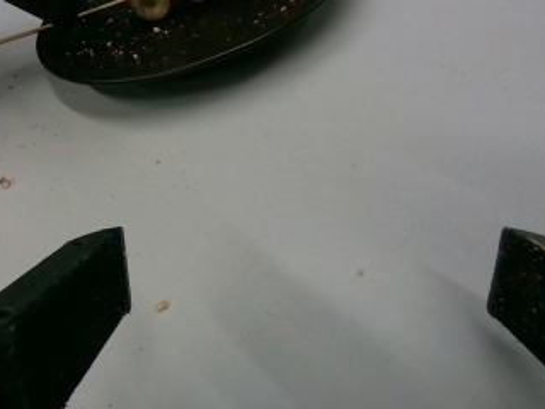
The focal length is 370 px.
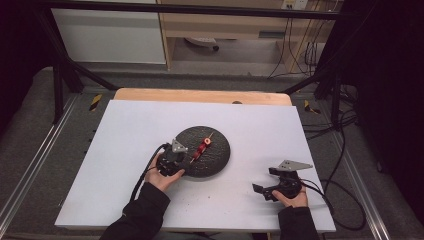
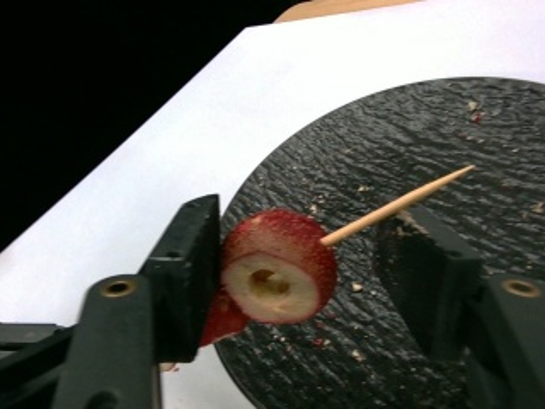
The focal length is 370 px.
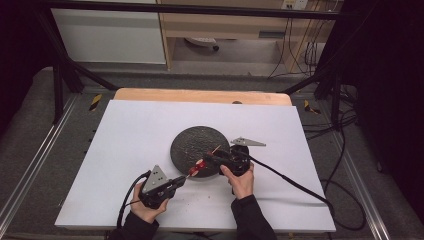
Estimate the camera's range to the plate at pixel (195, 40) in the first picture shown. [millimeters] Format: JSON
{"result_mm": 216}
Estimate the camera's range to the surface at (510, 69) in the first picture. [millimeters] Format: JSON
{"result_mm": 160}
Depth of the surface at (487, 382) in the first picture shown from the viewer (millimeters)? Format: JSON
{"result_mm": 95}
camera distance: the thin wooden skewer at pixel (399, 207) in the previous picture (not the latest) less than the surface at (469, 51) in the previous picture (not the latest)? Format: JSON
{"result": true}
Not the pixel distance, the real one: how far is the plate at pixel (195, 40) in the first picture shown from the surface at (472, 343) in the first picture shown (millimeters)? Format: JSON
{"result_mm": 204}
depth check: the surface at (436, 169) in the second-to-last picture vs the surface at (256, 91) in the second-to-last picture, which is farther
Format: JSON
{"result": "surface at (256, 91) in the second-to-last picture"}
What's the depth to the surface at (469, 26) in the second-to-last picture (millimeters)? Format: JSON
{"result_mm": 291}
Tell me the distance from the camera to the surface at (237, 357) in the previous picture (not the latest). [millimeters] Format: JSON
{"result_mm": 171}
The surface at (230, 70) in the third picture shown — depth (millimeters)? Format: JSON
{"result_mm": 494}
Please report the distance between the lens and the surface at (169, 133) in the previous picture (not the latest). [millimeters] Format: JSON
{"result_mm": 453}
